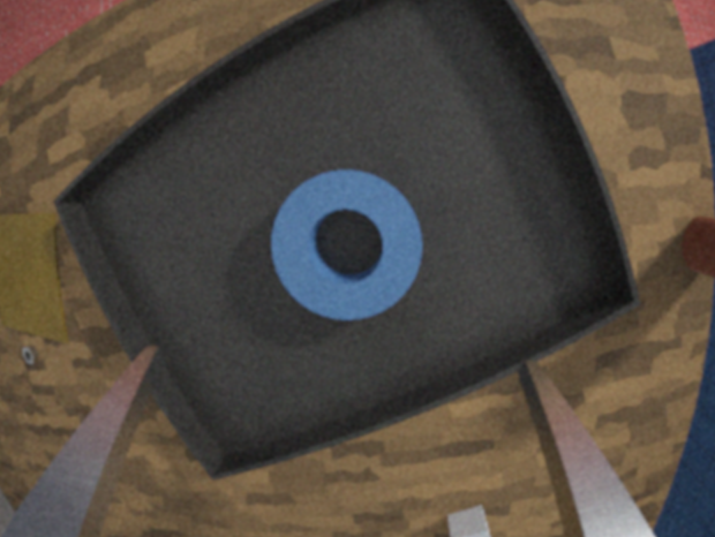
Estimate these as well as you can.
1. How far away from the viewer does the nut at (30, 354) sit? (in cm) Just the number.
20.7
2. Of the spot at (336, 513) and the tray at (396, 112), which is a longer way from the camera?
spot at (336, 513)
3. Range to the cube at (470, 532)? (in cm) Just the number.
18.8
